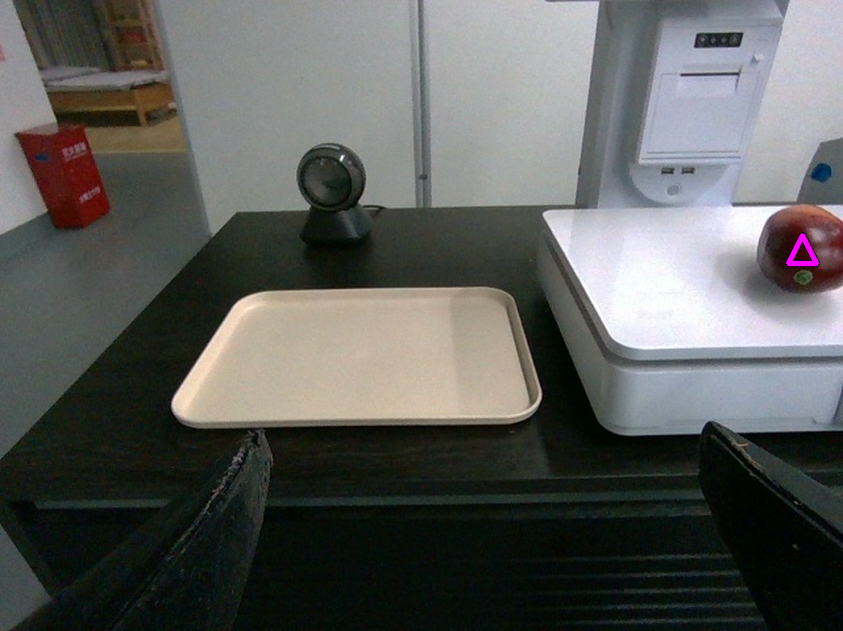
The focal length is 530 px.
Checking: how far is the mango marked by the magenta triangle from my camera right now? 38.0 cm
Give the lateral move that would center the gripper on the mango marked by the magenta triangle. 26.0 cm to the right
